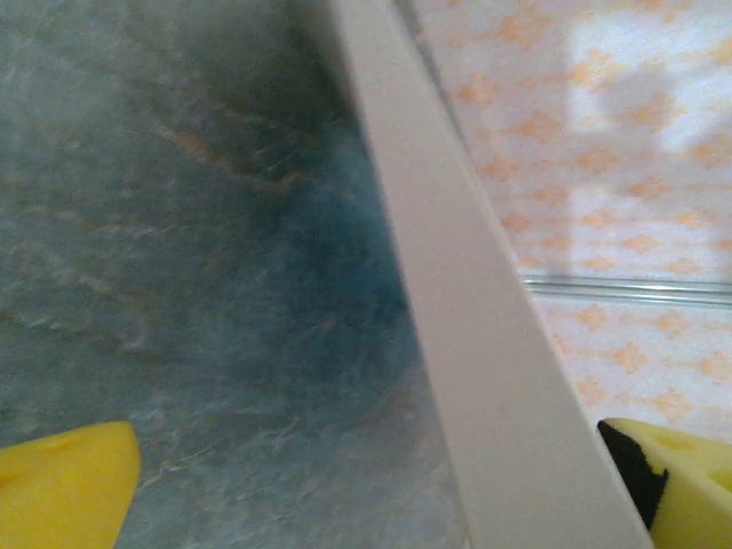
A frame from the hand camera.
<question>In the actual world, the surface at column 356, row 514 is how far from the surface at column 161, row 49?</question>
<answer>38.0 centimeters</answer>
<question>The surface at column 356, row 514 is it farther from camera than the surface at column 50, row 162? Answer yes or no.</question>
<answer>yes</answer>
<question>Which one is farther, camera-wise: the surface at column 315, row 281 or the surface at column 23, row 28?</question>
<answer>the surface at column 315, row 281</answer>
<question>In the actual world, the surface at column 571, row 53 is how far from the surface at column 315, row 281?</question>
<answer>37.1 centimeters</answer>
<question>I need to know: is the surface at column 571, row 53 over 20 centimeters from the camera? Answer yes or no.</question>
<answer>yes</answer>
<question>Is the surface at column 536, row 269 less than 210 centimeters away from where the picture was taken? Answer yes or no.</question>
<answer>yes</answer>
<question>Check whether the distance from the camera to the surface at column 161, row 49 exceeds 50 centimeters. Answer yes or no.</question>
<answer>no</answer>
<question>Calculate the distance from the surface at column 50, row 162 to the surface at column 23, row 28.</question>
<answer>4.8 centimeters</answer>
